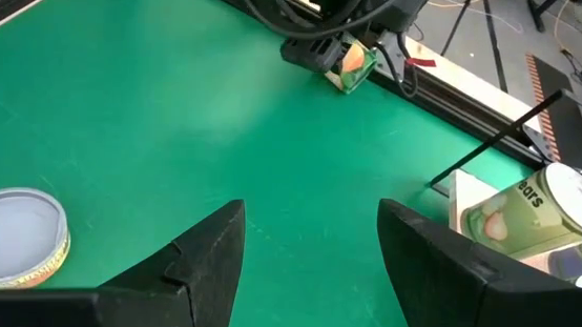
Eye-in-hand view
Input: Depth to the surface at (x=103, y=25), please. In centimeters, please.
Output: 38 centimeters
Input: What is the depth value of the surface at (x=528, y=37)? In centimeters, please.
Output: 332 centimeters
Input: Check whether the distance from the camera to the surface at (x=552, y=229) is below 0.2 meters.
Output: No
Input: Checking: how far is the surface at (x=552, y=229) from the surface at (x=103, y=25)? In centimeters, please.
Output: 49 centimeters
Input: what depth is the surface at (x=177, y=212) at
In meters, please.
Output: 0.30 meters
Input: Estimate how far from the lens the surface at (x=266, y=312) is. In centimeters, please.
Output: 29 centimeters
